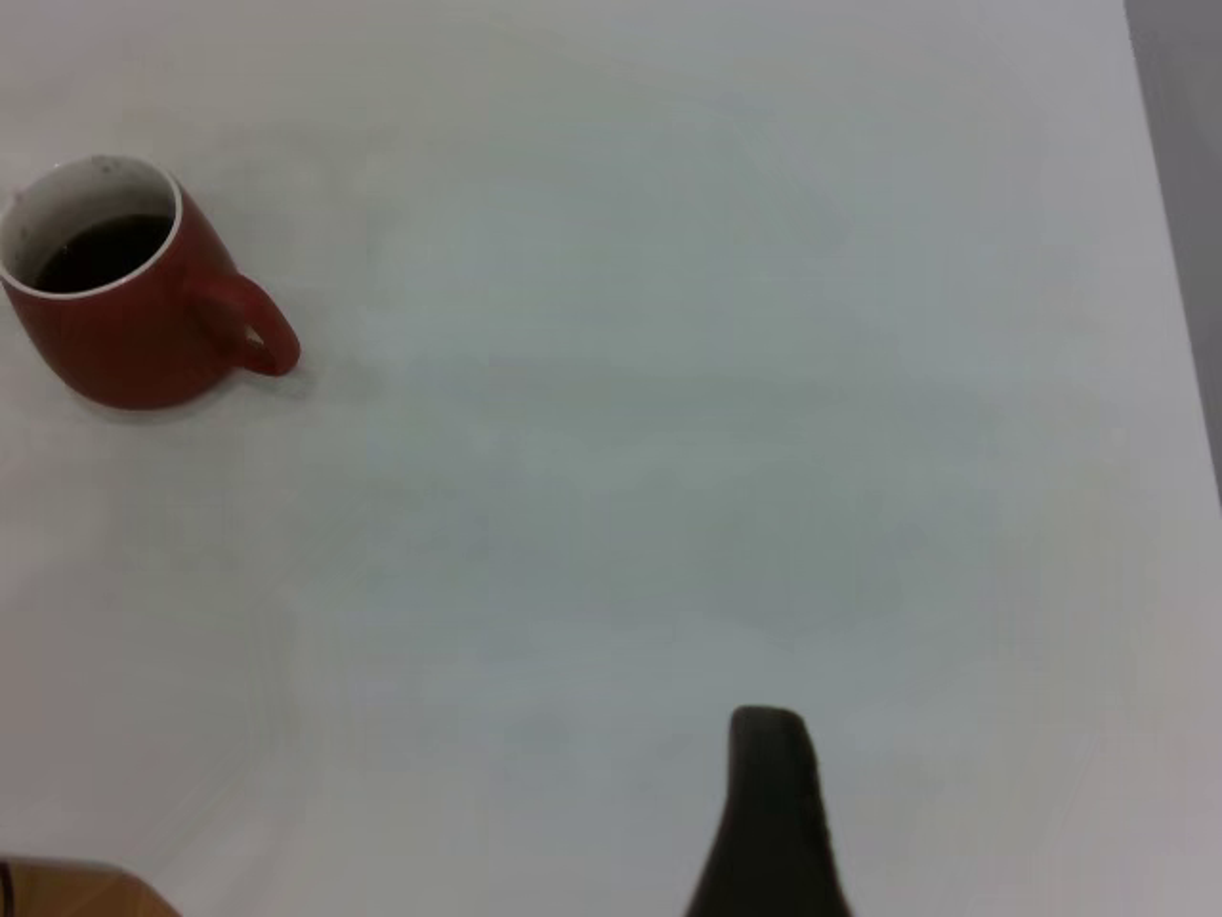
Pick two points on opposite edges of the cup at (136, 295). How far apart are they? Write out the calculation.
Physical span ≈ 9.8 cm
Endpoints: (48, 366), (214, 234)
Apparent span = √((214 - 48)² + (366 - 234)²) = 212 px
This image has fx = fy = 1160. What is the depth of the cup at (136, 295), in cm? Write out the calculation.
Depth = focal length · physical span / apparent span = 1160 · 9.8 / 212 = 53.6 cm
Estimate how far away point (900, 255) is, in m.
0.605
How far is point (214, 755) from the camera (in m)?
0.476
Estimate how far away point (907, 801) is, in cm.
46.9
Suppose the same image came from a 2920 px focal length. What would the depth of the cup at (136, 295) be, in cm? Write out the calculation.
Depth = focal length · physical span / apparent span = 2920 · 9.8 / 212 = 135.0 cm
